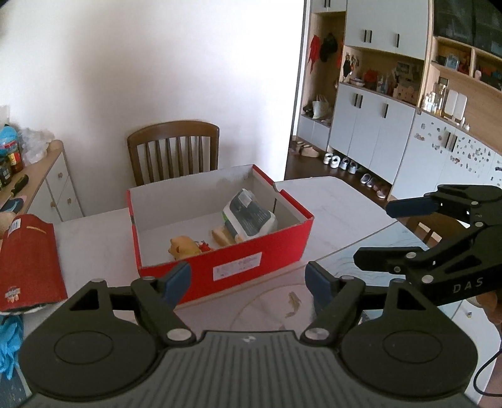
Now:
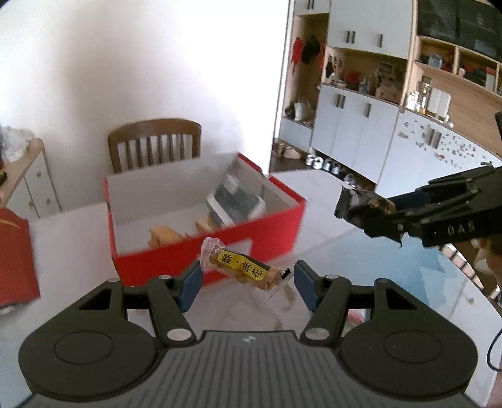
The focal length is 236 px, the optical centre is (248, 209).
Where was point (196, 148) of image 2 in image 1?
[214, 150]
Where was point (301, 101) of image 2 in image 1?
[320, 99]
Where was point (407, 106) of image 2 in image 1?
[424, 107]
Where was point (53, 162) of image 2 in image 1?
[73, 162]
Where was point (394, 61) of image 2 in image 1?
[411, 61]
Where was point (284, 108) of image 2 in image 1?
[302, 106]
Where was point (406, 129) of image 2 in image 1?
[423, 131]
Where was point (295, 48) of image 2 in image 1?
[312, 46]
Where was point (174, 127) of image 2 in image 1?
[193, 129]
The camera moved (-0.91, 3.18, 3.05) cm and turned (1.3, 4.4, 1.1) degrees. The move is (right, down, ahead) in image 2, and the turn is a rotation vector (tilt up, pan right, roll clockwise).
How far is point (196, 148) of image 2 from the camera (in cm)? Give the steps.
Match in image 1: (214, 150)
Lens distortion: small
With the camera's turn undone = (214, 150) rotated by (-1.3, -4.4, -1.1) degrees = (194, 156)
Shift in y = 156 − 148 = 8 px, too small to triangulate
Depth ≈ 108.4 cm
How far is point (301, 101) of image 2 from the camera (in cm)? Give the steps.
Match in image 1: (320, 99)
Lens distortion: too large to triangulate
Depth ≈ 279.2 cm
